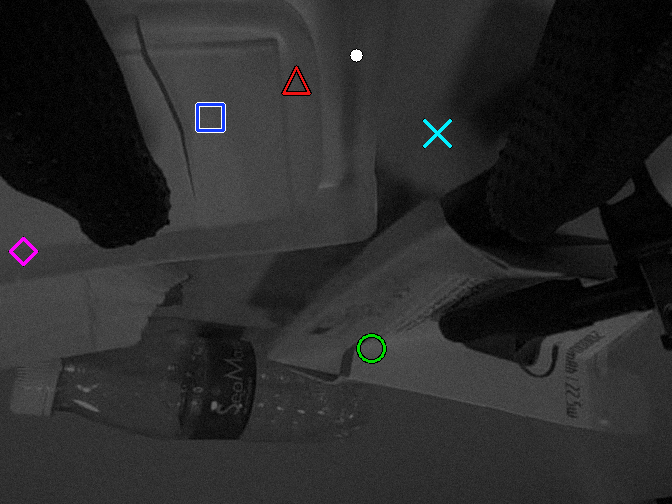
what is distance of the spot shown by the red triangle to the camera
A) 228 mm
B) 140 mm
B) 140 mm
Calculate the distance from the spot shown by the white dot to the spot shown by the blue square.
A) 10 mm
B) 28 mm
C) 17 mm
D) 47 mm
D) 47 mm
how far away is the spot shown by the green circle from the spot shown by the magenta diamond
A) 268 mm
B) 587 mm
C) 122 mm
C) 122 mm
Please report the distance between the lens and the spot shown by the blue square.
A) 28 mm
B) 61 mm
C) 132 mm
C) 132 mm
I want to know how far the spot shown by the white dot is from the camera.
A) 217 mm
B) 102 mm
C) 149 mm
C) 149 mm
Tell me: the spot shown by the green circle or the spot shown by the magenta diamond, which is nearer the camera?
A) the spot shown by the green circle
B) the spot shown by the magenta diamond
B) the spot shown by the magenta diamond
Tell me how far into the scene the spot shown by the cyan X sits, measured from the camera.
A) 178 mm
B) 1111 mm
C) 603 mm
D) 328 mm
A) 178 mm
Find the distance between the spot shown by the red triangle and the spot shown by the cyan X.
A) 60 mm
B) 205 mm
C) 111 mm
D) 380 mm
A) 60 mm
